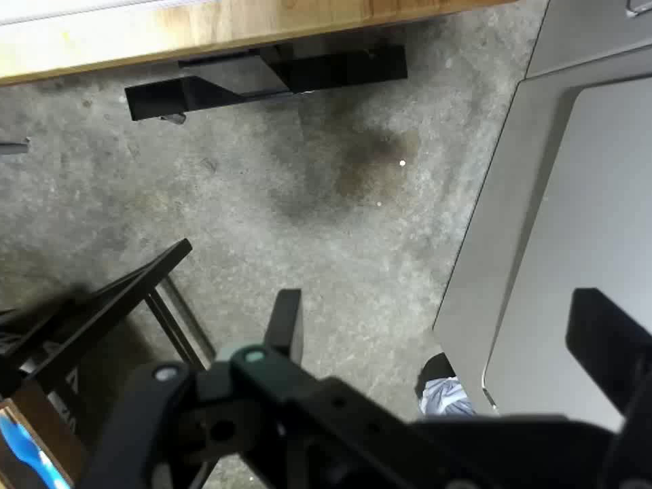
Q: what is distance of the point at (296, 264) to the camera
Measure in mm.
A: 1353 millimetres
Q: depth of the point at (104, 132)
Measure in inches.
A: 50.3 inches
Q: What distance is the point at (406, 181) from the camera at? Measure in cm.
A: 129.8 centimetres
